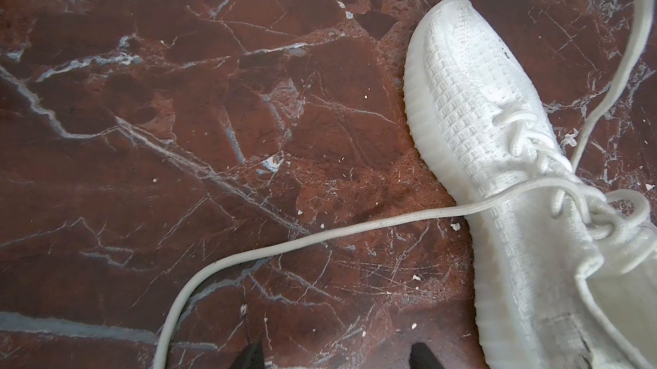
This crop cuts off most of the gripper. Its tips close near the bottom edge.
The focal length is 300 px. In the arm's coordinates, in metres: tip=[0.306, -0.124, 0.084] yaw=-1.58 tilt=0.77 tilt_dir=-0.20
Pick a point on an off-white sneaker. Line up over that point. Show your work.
Off-white sneaker: at (598, 337)
Where the gripper would land: (308, 330)
Offset right in the picture ≈ 0.108 m
Offset up in the picture ≈ 0.002 m
Picture right, in the arm's axes = (cos(yaw), sin(yaw)) = (cos(-1.58), sin(-1.58)) = (-0.009, -1.000)
Picture up, in the arm's axes = (-sin(yaw), cos(yaw)) = (1.000, -0.009)
Move = offset right × picture right + offset up × picture up = 0.108 × (-0.009, -1.000) + 0.002 × (1.000, -0.009) = (0.001, -0.108) m
Target = tip + move = (0.306, -0.124) + (0.001, -0.108) = (0.307, -0.232) m
Distance to move = √(0.001² + (-0.108)²) = 0.108 m
Lined up already (within 0.02 m)? 0.108 ≥ 0.02, so no
